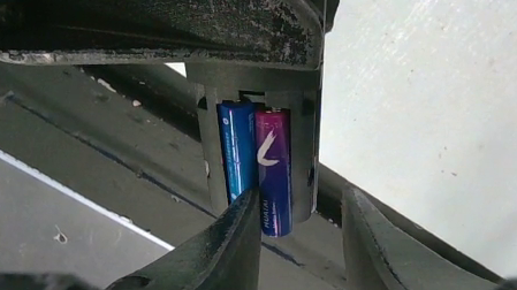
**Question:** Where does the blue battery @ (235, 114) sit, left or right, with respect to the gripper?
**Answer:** left

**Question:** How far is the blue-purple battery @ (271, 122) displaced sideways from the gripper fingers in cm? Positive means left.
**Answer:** 0.9

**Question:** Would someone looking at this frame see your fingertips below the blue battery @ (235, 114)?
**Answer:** yes

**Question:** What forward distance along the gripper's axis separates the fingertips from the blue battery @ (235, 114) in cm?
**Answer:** 0.5

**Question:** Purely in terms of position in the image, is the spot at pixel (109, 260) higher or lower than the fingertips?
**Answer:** lower

